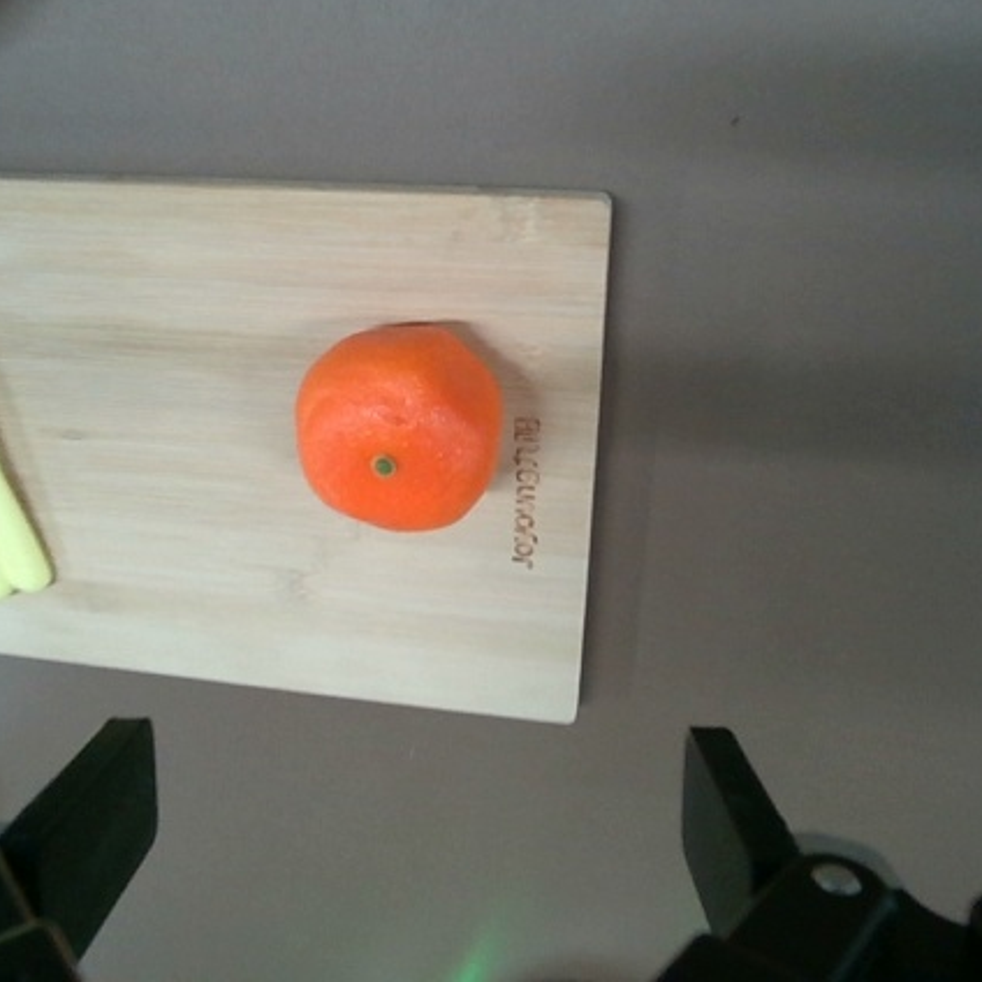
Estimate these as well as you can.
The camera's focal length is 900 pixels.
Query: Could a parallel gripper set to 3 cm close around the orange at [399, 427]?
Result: No.
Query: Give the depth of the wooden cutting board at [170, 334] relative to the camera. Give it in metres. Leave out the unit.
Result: 0.358
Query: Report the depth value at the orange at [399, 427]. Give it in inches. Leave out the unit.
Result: 11.7
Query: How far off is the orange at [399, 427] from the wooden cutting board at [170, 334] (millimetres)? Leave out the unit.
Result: 121
